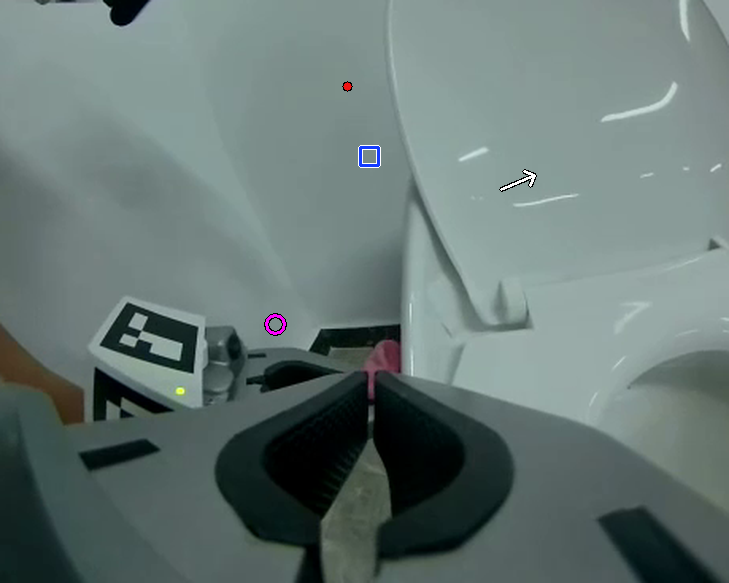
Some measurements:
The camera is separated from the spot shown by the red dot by 16 in.
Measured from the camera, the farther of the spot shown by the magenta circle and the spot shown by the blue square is the spot shown by the magenta circle.
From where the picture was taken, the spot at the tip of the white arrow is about 6 in away.
